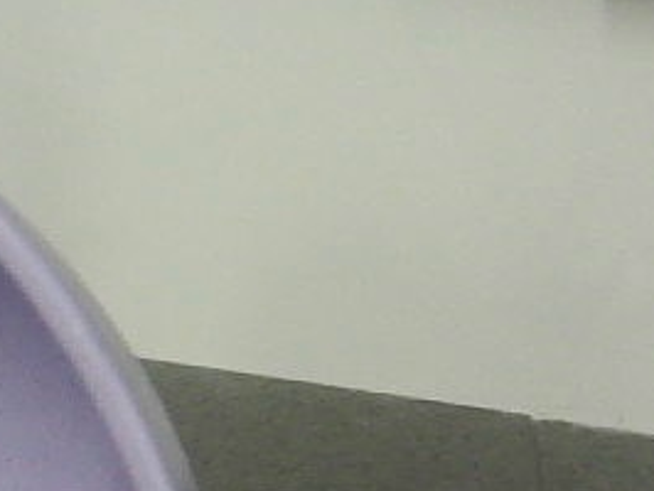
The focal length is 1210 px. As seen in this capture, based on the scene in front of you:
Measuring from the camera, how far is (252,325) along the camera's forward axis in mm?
727

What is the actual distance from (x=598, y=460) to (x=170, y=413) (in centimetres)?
24.1

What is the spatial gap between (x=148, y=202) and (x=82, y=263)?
2.31 inches

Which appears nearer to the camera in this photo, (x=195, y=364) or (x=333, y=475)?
(x=333, y=475)

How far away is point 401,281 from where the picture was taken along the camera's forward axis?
2.311 feet

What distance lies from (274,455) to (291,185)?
151 millimetres

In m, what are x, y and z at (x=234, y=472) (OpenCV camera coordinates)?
(-0.048, 0.122, 0.649)

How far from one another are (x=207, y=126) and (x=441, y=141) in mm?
129

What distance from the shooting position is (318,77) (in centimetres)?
66.2

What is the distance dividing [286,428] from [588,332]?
17.9 cm

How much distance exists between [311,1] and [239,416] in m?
0.236

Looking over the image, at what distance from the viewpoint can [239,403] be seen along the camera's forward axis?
0.710 m

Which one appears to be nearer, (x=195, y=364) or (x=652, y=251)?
(x=652, y=251)

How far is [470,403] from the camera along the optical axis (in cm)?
73.2

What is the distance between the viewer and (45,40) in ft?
2.199

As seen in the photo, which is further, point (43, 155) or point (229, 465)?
point (43, 155)

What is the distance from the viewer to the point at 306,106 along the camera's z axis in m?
0.669

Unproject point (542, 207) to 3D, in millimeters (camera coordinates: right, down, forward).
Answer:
(117, -20, 678)

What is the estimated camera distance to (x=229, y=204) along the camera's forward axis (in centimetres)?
69.7

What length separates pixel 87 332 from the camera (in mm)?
94

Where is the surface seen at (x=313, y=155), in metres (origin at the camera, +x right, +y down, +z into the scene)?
(-0.007, -0.050, 0.680)

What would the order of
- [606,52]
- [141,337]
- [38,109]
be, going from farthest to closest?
[141,337] → [38,109] → [606,52]

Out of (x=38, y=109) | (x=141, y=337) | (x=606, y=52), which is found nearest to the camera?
(x=606, y=52)
